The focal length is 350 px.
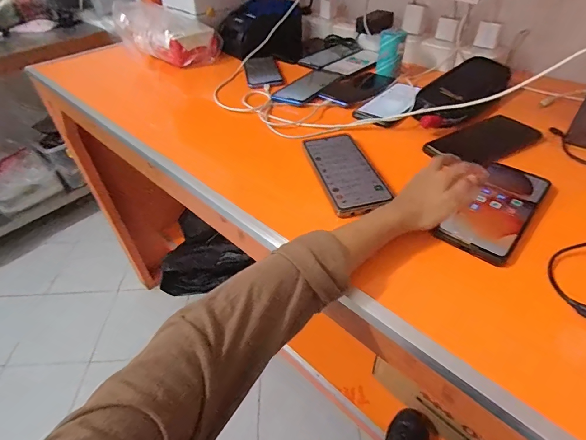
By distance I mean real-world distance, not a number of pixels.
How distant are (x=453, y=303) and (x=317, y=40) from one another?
32.72 inches

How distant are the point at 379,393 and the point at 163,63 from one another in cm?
105.1

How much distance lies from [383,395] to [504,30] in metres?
0.948

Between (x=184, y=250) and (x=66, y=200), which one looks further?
(x=66, y=200)

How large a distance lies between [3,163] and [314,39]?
4.571 feet

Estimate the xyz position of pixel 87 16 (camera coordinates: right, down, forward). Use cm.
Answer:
(-88.6, -88.0, 151.1)

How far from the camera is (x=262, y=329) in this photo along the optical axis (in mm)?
281

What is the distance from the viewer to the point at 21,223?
5.257 feet

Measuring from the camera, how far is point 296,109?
65.1cm

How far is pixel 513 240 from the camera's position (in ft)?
1.224

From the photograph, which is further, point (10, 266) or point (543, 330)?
point (10, 266)

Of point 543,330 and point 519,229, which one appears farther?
point 519,229

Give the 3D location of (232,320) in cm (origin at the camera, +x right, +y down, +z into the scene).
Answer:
(-4.8, 8.0, 27.5)

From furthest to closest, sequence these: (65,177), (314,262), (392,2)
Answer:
(65,177) > (392,2) > (314,262)

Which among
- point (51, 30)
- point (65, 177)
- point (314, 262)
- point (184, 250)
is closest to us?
point (314, 262)

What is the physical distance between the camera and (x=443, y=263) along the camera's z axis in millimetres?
365

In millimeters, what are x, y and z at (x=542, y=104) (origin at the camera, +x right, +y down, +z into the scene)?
(446, -206, 625)

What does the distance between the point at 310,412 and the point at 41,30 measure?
1773mm

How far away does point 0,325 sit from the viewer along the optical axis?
1.521 metres

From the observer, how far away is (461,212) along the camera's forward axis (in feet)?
1.335

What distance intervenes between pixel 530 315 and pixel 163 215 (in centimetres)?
120.4

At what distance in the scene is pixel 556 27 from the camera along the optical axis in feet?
2.420

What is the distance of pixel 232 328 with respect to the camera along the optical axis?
272 millimetres
